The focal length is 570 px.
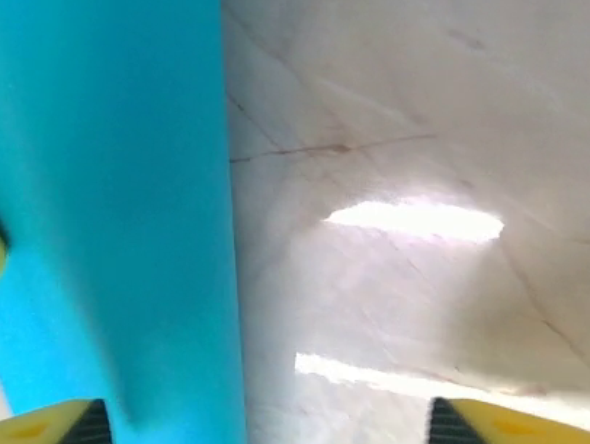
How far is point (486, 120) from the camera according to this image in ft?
0.256

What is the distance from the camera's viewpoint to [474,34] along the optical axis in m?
0.073

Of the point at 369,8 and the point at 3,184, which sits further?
the point at 3,184

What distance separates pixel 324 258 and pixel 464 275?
23mm

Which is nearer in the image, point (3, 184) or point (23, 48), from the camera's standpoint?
point (23, 48)

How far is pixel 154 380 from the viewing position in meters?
0.122

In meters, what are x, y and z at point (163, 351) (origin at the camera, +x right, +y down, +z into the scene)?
(-0.027, 0.027, 0.117)

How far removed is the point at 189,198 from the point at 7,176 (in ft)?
0.135

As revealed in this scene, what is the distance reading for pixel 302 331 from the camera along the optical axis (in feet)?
0.363

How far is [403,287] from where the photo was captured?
0.320 feet

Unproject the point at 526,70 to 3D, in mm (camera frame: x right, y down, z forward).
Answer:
(29, -19, 73)

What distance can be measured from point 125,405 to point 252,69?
86 millimetres

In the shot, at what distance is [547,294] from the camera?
3.52 inches

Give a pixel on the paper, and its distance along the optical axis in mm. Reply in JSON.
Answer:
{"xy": [64, 79], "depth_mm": 90}

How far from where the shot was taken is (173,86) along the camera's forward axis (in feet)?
0.283

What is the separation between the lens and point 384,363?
0.355 ft
